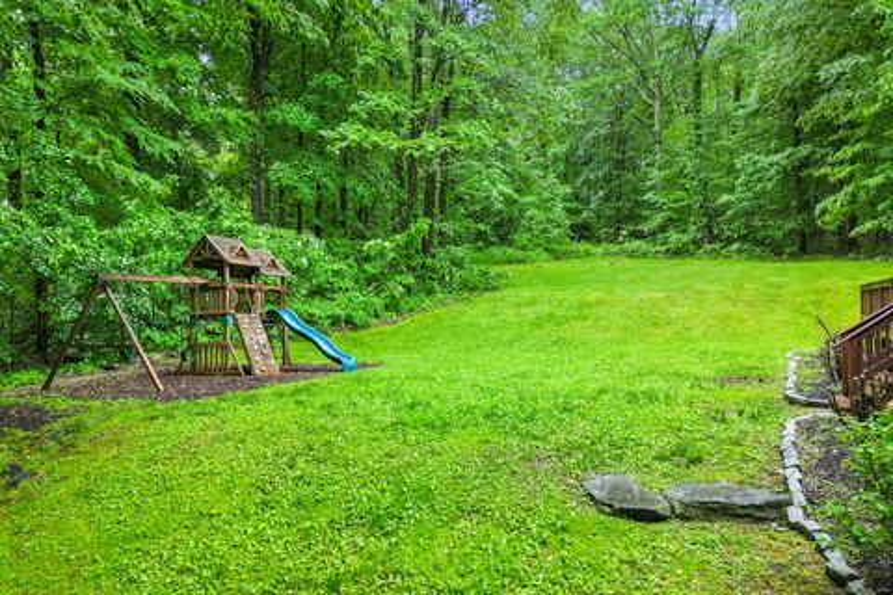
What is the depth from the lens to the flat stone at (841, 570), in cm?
316.1
